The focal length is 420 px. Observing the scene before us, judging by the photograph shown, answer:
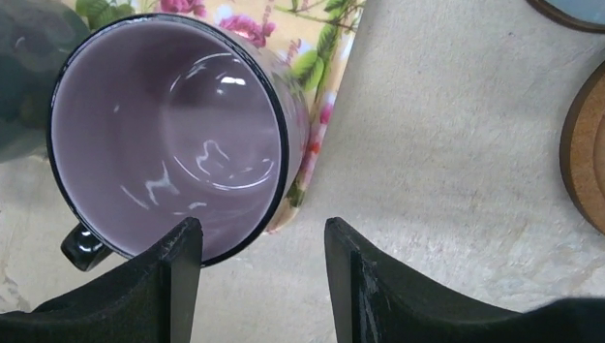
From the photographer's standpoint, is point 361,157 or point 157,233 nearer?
point 157,233

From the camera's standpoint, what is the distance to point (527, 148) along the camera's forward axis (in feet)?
0.68

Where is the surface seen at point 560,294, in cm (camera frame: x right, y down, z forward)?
(12.9, 6.2, 21.9)

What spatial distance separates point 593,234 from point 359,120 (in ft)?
0.41

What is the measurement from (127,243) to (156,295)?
0.251ft

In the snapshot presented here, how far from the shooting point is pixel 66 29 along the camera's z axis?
0.661 ft

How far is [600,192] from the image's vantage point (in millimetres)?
196

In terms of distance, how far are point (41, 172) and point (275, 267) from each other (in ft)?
0.53

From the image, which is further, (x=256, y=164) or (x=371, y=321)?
(x=256, y=164)

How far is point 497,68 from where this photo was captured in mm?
202

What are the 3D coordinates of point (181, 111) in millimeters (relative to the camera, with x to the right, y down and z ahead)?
(-62, -30, 210)

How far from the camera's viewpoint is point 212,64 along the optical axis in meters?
0.21

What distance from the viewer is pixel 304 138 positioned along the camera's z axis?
0.608 feet

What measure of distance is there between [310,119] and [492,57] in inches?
3.46

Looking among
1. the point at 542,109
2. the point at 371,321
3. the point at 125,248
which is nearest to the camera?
the point at 371,321

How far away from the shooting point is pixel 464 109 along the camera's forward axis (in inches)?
8.20

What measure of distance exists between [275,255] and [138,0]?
0.16 m

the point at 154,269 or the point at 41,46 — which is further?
the point at 41,46

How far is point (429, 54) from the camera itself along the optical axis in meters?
0.20

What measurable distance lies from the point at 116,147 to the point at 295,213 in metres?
0.09

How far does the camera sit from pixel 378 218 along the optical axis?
0.23m

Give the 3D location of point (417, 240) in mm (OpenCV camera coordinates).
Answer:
(60, 37, 225)

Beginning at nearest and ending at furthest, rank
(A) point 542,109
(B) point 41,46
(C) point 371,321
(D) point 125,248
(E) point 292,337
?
(C) point 371,321, (D) point 125,248, (B) point 41,46, (A) point 542,109, (E) point 292,337
